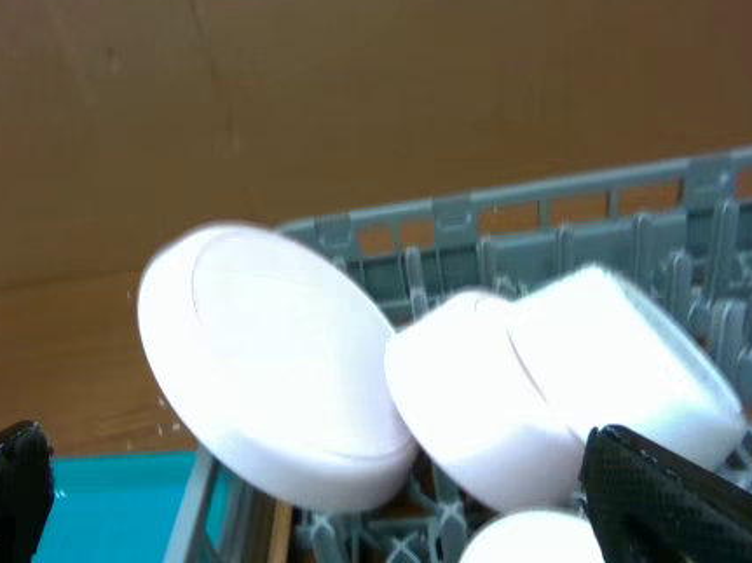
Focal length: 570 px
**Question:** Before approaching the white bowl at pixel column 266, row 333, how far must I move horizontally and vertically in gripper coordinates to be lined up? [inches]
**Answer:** 1.1 inches to the left; 3.5 inches down

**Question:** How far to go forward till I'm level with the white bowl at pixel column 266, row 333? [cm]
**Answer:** 17.3 centimeters

